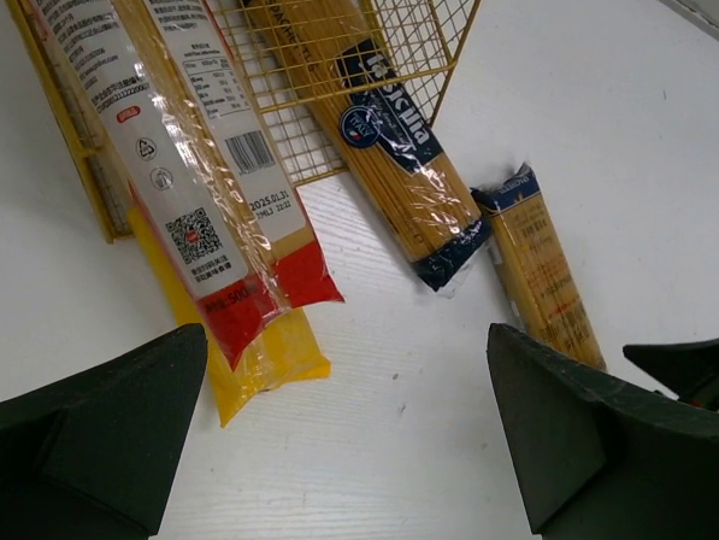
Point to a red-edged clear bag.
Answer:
(178,166)

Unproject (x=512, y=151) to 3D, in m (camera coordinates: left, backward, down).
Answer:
(-0.146, -0.452, -0.113)

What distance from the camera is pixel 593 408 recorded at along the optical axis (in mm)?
82

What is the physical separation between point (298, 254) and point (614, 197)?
40.0cm

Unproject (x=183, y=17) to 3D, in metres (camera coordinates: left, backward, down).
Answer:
(0.088, -0.237, -0.126)

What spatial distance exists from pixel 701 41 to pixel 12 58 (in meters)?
0.735

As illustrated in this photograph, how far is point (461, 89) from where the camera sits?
0.433 m

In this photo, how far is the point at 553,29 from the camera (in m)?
0.489

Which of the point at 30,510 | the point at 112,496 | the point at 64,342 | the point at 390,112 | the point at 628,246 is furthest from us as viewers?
the point at 628,246

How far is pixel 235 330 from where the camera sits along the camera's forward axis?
0.251 metres

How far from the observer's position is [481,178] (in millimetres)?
433

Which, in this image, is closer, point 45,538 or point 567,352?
point 45,538

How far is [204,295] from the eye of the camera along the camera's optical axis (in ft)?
0.806

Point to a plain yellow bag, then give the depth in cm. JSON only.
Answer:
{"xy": [263, 359], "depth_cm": 30.0}

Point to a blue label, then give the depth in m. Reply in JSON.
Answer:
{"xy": [383, 130], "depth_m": 0.356}

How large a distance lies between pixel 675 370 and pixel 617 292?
0.445ft

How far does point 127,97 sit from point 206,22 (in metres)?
0.062

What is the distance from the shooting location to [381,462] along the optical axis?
367mm

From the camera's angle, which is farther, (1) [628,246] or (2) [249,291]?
(1) [628,246]

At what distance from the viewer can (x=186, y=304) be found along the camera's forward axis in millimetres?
298
